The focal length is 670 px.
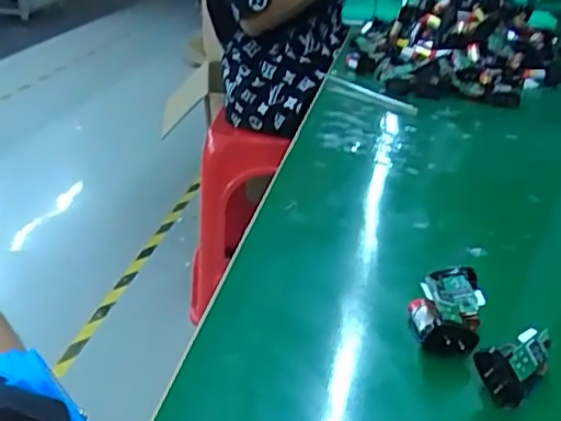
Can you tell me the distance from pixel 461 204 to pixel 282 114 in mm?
881

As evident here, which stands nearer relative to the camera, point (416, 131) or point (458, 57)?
point (416, 131)

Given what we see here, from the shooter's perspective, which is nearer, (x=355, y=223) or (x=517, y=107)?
(x=355, y=223)

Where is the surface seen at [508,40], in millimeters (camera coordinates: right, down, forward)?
(331, -247, 993)

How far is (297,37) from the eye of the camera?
4.729 ft

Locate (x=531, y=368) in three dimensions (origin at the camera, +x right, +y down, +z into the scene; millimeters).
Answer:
(140, 88, 382)

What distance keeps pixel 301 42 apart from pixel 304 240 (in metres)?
0.976

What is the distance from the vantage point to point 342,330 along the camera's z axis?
439mm

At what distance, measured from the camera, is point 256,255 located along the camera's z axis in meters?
0.521

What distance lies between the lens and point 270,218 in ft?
1.876

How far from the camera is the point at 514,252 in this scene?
0.547m

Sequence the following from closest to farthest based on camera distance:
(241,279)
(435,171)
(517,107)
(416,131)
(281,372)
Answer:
(281,372)
(241,279)
(435,171)
(416,131)
(517,107)

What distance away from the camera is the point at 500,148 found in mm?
739

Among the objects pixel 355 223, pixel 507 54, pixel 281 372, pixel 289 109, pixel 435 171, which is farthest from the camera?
pixel 289 109

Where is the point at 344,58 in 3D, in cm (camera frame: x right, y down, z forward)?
(9.7, -23.0, 102.9)

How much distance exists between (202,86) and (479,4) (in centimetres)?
119.4

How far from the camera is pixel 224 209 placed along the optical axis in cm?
166.8

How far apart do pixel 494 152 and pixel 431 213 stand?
6.83 inches

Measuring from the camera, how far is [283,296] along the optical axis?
47.6cm

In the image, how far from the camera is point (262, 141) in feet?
4.968

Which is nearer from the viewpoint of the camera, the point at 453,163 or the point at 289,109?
the point at 453,163

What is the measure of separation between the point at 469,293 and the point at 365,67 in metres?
0.613

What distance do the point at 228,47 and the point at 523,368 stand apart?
1245mm
